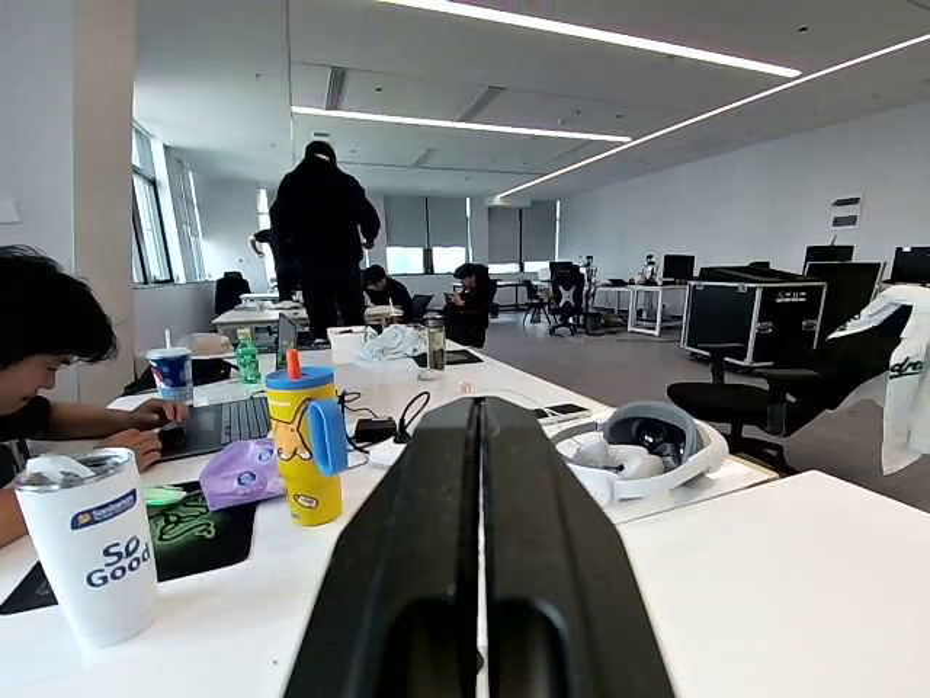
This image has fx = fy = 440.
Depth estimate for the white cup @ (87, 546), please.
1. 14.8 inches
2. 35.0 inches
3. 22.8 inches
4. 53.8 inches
1

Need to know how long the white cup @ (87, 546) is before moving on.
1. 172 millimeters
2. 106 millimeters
1

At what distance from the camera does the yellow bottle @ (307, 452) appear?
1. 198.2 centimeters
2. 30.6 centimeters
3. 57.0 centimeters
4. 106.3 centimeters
3

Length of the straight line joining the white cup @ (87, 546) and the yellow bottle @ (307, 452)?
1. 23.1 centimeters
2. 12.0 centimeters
1

